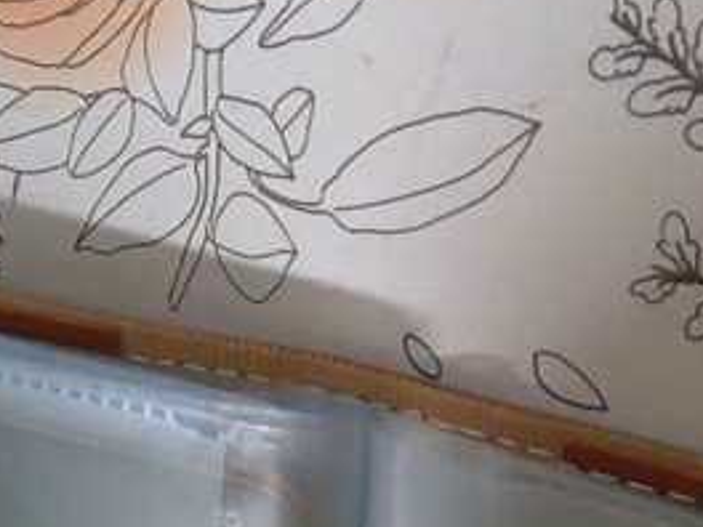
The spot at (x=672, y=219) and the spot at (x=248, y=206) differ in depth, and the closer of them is the spot at (x=672, y=219).
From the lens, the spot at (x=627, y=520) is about 8 cm away.
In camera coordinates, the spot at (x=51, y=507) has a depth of 10 cm.
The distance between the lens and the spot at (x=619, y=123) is 8 cm.
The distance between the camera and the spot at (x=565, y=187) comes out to 8 cm.
